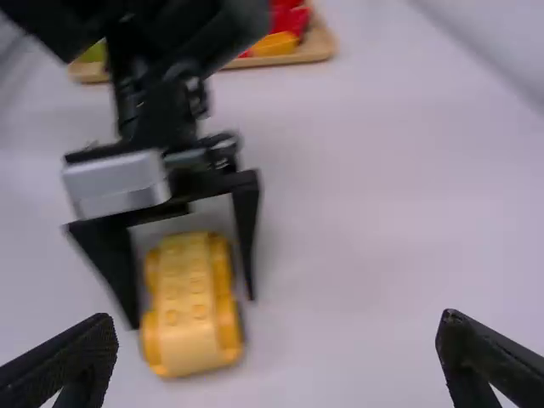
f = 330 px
How wide is the yellow block located at column 191, row 333, so I know how far to open the claw?
A. 3.6 cm
B. 5.0 cm
=> B. 5.0 cm
The yellow block located at column 191, row 333 — real length?
A. 17.2 cm
B. 8.8 cm
C. 33.6 cm
=> B. 8.8 cm
